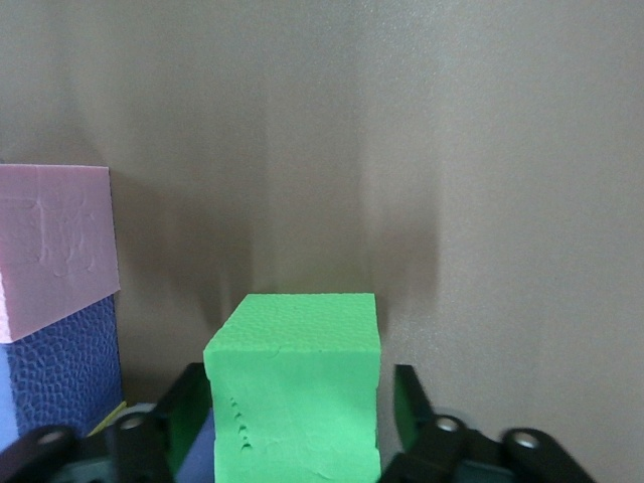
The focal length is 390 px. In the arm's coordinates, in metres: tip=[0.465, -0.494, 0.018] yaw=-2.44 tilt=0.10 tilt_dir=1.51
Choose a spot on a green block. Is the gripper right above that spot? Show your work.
Green block: at (294, 387)
Where the gripper would land: (300, 393)
Error right in the image ≈ 0.004 m
Error up in the image ≈ 0.023 m
Image right, in the arm's axes = (cos(yaw), sin(yaw)) = (cos(-2.44), sin(-2.44)) = (-0.764, -0.645)
Image up, in the arm's axes = (-sin(yaw), cos(yaw)) = (0.645, -0.764)
Move = error right × image right + error up × image up = 0.004 × (-0.764, -0.645) + 0.023 × (0.645, -0.764) = (0.012, -0.020) m
Target = tip + move = (0.465, -0.494) + (0.012, -0.020) = (0.477, -0.514) m
Distance to move = √(0.012² + (-0.020)²) = 0.023 m
Lined up (within 0.02 m)? 0.023 ≥ 0.02, so no
